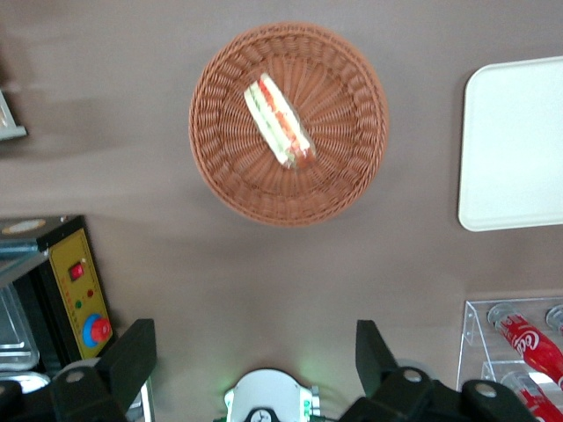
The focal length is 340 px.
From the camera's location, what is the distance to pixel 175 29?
510 millimetres

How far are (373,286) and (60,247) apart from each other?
1.765 feet

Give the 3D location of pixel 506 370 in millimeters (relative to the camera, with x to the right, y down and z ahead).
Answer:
(432, 301, 658)

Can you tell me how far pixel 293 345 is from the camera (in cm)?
68.9

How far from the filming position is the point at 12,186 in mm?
600

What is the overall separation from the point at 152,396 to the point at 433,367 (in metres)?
0.604

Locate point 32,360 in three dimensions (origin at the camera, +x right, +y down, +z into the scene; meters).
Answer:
(-0.416, 0.241, 0.564)

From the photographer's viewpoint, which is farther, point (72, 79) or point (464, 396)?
point (72, 79)

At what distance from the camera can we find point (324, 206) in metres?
0.549

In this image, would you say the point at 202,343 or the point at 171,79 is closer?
the point at 171,79

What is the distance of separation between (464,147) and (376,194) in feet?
0.509

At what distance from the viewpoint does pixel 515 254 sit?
606 mm

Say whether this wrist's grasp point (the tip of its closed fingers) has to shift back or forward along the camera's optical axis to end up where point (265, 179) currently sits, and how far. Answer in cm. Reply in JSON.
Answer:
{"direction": "forward", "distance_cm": 40.4}

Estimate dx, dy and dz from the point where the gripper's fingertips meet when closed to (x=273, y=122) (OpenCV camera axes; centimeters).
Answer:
(-0.2, -17.7, 29.4)

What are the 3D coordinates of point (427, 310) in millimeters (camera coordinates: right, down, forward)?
(274, 183, 651)

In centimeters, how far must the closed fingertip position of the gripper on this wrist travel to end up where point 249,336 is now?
55.9

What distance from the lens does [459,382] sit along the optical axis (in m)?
0.703

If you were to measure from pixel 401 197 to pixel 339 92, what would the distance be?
204mm

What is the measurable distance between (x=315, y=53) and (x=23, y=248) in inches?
20.08

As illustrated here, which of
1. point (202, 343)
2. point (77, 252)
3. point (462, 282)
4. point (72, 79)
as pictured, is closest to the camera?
point (72, 79)

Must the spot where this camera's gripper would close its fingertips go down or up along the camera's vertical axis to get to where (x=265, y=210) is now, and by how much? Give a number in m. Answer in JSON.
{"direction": "up", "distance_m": 0.060}

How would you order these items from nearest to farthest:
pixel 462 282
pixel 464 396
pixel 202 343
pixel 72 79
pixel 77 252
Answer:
pixel 464 396
pixel 72 79
pixel 77 252
pixel 462 282
pixel 202 343

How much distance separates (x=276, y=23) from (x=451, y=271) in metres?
0.514

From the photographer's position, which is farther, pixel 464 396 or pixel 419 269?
pixel 419 269

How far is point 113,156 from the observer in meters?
0.576

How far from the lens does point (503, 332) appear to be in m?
0.595

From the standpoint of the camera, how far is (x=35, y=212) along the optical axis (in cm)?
61.4
